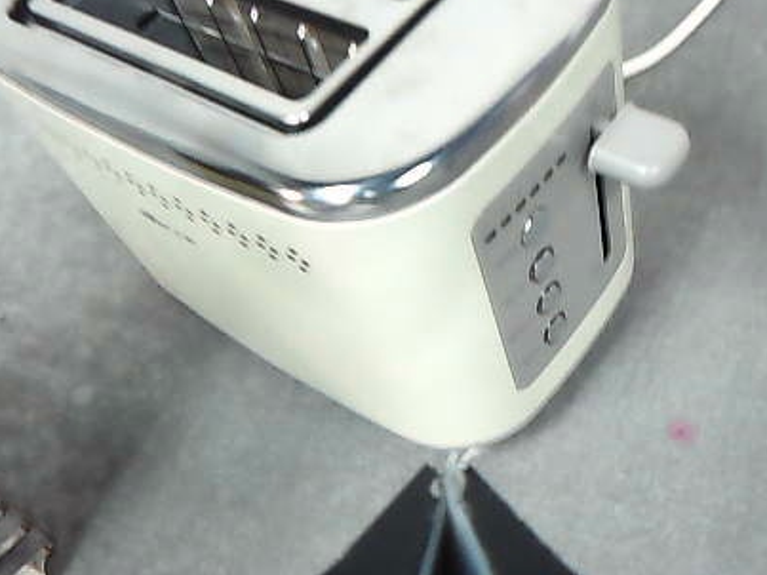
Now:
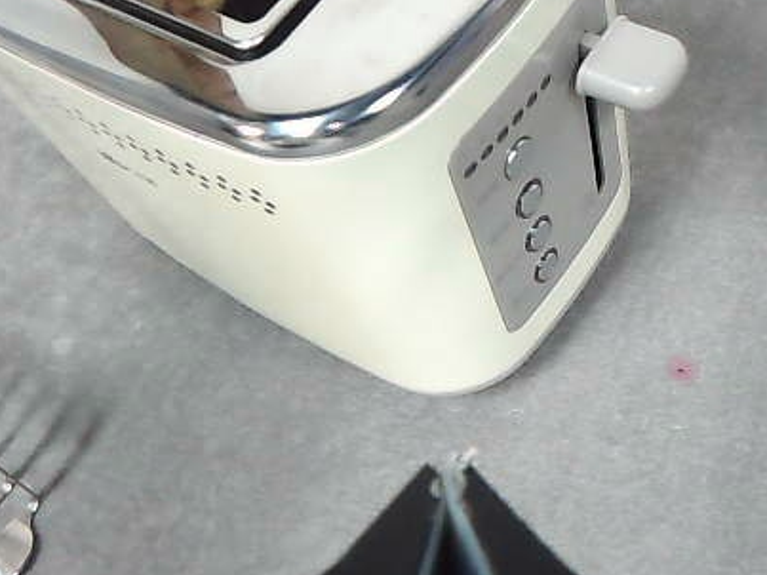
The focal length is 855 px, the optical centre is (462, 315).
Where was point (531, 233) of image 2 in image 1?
[543, 297]
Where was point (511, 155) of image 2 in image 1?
[527, 224]
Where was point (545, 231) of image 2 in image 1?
[555, 295]
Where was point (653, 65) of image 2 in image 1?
[658, 148]
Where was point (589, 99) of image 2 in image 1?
[598, 177]
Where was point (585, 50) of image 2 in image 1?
[596, 132]
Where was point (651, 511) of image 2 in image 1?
[651, 568]
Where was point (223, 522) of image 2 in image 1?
[234, 570]
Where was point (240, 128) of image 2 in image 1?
[284, 193]
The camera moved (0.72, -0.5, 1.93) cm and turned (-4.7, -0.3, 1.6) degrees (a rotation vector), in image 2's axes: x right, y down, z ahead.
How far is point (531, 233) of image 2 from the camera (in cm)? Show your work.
Same point in image 1: (543, 297)
Lens distortion: small
With the camera's turn undone = (543, 297) rotated by (4.7, 0.3, -1.6) degrees = (546, 224)
Shift in x = 546 - 531 = 15 px
Pixels from centre = 546 - 462 = 84 px
Depth = (focal length * move right - pixels from centre * move ahead) / shift = (855 * 0.72 - 84 * 1.93) / 15 = (615.6 - 162.12) / 15 = 453.48 / 15 = 30.2 cm
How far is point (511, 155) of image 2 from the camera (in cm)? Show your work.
Same point in image 1: (527, 224)
Lens distortion: small
With the camera's turn undone = (527, 224) rotated by (4.7, 0.3, -1.6) degrees = (529, 150)
Shift in x = 529 - 511 = 18 px
Pixels from centre = 529 - 462 = 67 px
Depth = (focal length * move right - pixels from centre * move ahead) / shift = (855 * 0.72 - 67 * 1.93) / 18 = (615.6 - 129.31) / 18 = 486.29 / 18 = 27.0 cm
